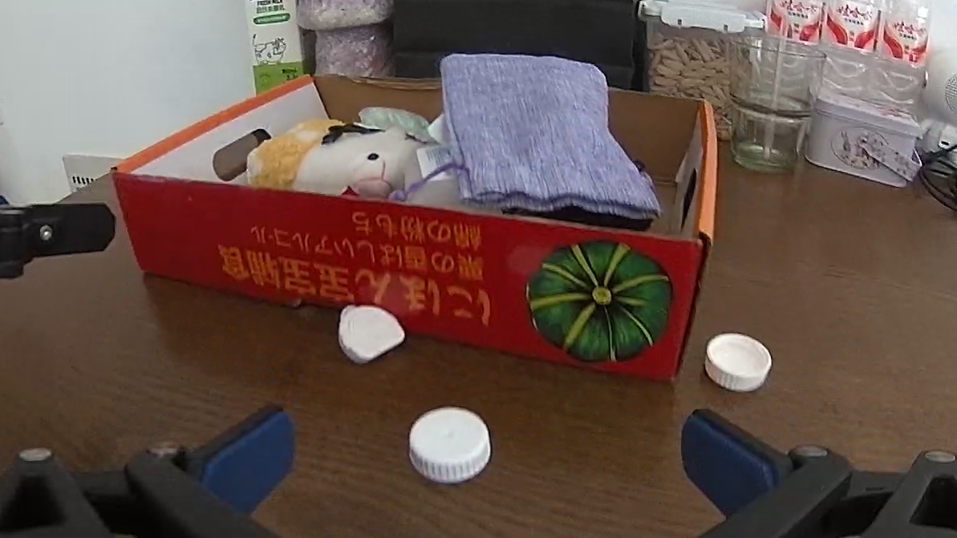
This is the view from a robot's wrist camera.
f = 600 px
which way would the plush toy at x=330, y=158 have to go, left or right, to be in the middle of the frame horizontally?
Answer:
Right.
Is the white bottle cap at x=450, y=447 less than 2 inches in width?
Answer:
Yes.
Express, in the camera's frame, the shift needed to bring the white bottle cap at x=450, y=447 to the location of the red cardboard box at x=606, y=299: left/right, up/down, forward/back. Answer in inches.
Answer:
Right: 2.4 inches, up: 2.1 inches and forward: 1.1 inches.
hey, quick one: if someone slid the plush toy at x=330, y=158 over to the white bottle cap at x=450, y=447, would it be getting closer to the camera or farther from it?
Answer:
Closer.
